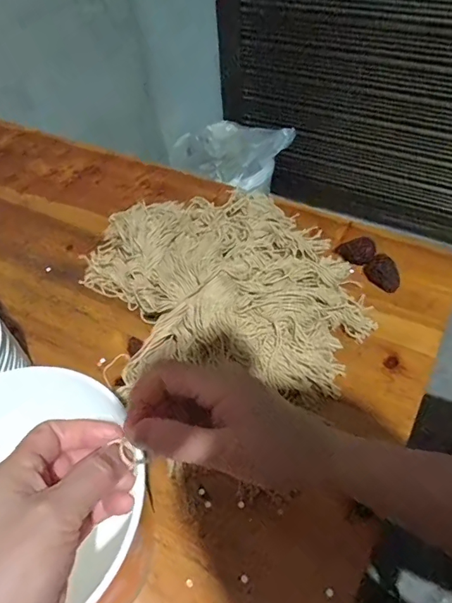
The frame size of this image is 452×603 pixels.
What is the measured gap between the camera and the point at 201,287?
0.444m

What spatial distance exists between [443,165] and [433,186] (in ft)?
0.269

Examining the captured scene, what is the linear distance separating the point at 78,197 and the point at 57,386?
0.436 m

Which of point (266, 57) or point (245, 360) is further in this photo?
point (266, 57)

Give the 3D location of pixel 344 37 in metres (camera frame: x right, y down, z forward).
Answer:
(0.331, -0.736, 1.224)

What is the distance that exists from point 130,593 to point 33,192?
0.562 meters

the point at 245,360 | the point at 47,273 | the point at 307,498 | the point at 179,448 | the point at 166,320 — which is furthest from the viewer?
the point at 47,273

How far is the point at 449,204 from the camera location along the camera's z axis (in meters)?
1.394

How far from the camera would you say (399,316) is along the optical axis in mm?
472

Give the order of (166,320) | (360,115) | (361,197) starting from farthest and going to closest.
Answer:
(361,197)
(360,115)
(166,320)

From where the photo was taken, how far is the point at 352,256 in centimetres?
51.9

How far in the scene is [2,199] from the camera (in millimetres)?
664

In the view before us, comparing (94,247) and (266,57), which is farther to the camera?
(266,57)

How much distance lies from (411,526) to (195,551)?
165 mm

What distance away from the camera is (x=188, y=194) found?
640 millimetres

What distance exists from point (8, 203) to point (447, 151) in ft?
3.878

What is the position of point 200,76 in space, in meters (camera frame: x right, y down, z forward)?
(-0.090, -0.809, 1.580)

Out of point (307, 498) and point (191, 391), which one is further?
point (307, 498)

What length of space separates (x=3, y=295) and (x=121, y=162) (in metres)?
0.296

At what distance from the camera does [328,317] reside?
45.7cm

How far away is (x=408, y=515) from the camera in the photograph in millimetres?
320

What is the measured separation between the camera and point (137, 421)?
25.2cm

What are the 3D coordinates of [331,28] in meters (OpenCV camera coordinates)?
(0.298, -0.772, 1.242)
